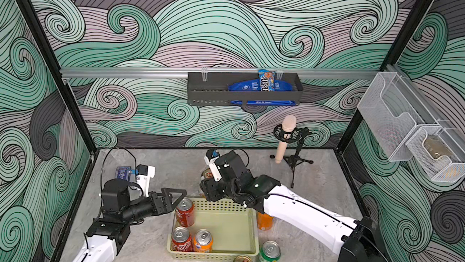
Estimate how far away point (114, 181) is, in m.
0.65
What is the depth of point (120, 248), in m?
0.62
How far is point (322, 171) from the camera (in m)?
1.16
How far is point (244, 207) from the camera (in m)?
0.62
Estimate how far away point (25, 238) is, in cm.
81.7
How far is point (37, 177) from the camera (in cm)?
87.5
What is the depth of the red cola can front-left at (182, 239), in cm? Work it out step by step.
Actual size ≈ 8.2 cm
Endpoints: (182, 226), (182, 252)
Size in pixels = 252 - 226 = 26 px
Focal length ≈ 260 px
Distance = focal length * actual size / size in pixels = 260 * 8.2 / 26 = 82.0 cm
